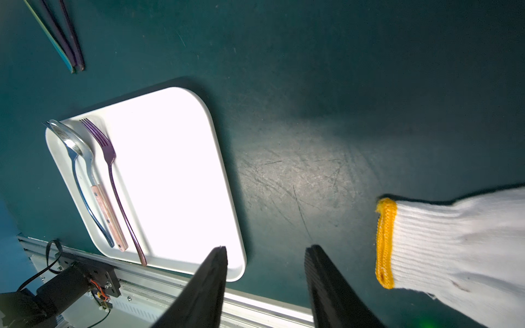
**Question:** Straight-line distance, gripper fingertips to the yellow cuff near (387, 206)? Tell me briefly.
**Answer:** Close to 4.3 in.

**Question:** Straight-line distance, gripper fingertips to the iridescent fork near (108, 151)? Tell me briefly.
**Answer:** Close to 10.6 in.

**Question:** Straight-line distance, gripper fingertips to the blue fork near (73, 155)? Tell me briefly.
**Answer:** Close to 14.0 in.

